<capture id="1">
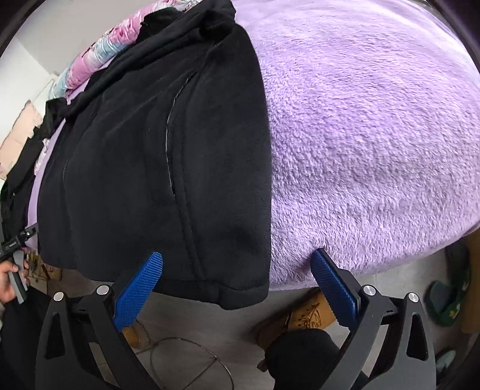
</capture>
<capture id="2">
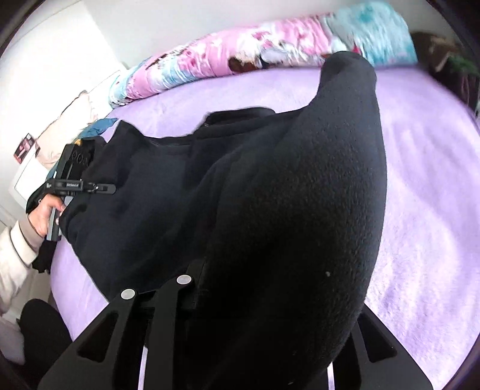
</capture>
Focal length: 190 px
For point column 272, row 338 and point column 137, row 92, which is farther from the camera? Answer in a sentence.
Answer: Measured from the camera, the farther of point column 272, row 338 and point column 137, row 92 is point column 137, row 92.
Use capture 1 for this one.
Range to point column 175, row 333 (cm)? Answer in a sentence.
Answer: The camera is separated from point column 175, row 333 by 47.2 centimeters.
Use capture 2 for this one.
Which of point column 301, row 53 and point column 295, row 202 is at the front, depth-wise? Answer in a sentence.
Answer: Of point column 295, row 202 and point column 301, row 53, the one nearer the lens is point column 295, row 202.
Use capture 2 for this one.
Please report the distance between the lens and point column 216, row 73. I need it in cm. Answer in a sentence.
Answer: Point column 216, row 73 sits 64.7 centimeters from the camera.
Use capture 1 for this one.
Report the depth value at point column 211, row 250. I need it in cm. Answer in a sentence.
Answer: From the lens, point column 211, row 250 is about 11.8 centimeters away.
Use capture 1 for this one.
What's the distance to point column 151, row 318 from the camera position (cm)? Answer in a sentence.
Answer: Relative to the camera, point column 151, row 318 sits at a depth of 50.8 centimeters.
